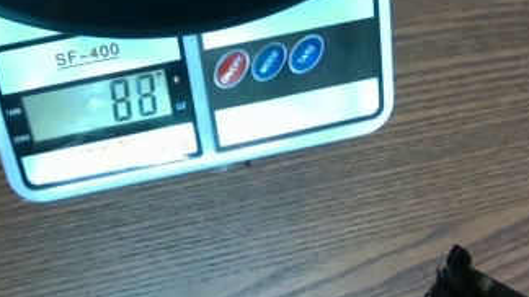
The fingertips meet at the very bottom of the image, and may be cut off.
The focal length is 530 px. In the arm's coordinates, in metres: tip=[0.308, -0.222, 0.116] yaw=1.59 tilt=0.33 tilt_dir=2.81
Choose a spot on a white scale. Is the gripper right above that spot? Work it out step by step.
White scale: at (294, 110)
Going straight down, the gripper lands at: (153, 148)
Error right in the picture ≈ 0.054 m
Error up in the picture ≈ 0.014 m
Picture right, in the arm's axes = (cos(yaw), sin(yaw)) = (cos(1.59), sin(1.59)) = (-0.019, 1.000)
Picture up, in the arm's axes = (-sin(yaw), cos(yaw)) = (-1.000, -0.019)
Move = error right × picture right + error up × picture up = 0.054 × (-0.019, 1.000) + 0.014 × (-1.000, -0.019) = (-0.015, 0.054) m
New position = tip + move = (0.308, -0.222) + (-0.015, 0.054) = (0.293, -0.168) m
Distance to move = √((-0.015)² + 0.054²) = 0.056 m
Lined up (within 0.02 m)? 0.056 ≥ 0.02, so no
